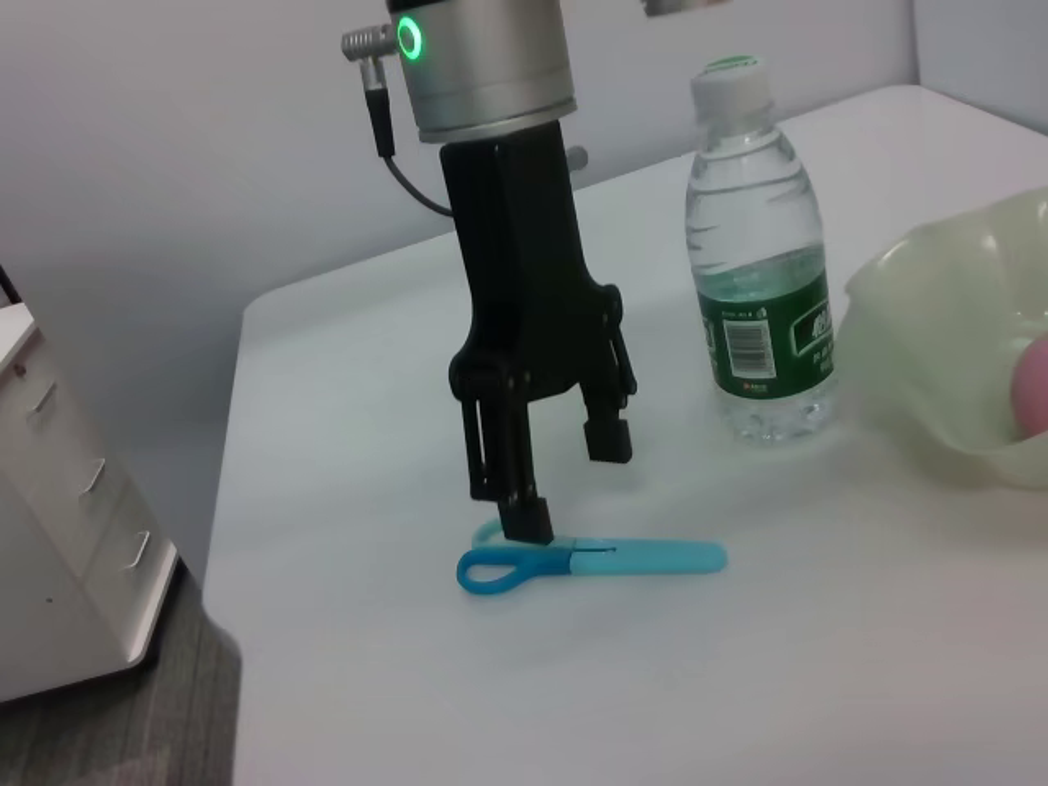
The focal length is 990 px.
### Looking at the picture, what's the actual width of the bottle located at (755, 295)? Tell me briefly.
Probably around 5.9 centimetres.

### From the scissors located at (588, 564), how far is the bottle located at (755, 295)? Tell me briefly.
Around 14.1 centimetres.

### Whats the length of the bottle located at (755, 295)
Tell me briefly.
It measures roughly 18.0 centimetres.

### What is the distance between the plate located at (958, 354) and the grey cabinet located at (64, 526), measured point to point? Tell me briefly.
I get 140.4 centimetres.

